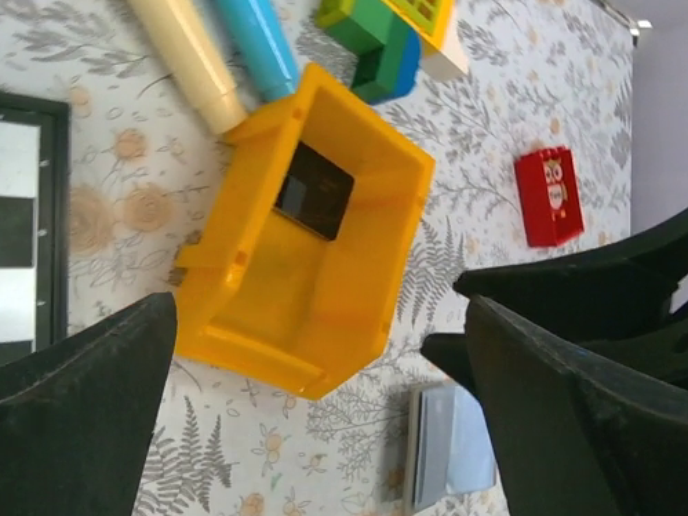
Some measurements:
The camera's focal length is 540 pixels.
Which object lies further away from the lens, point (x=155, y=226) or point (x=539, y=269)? point (x=155, y=226)
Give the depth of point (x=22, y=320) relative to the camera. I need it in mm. 261
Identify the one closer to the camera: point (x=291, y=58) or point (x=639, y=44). point (x=291, y=58)
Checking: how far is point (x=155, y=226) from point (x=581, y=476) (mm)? 288
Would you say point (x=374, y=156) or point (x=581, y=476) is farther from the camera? point (x=374, y=156)
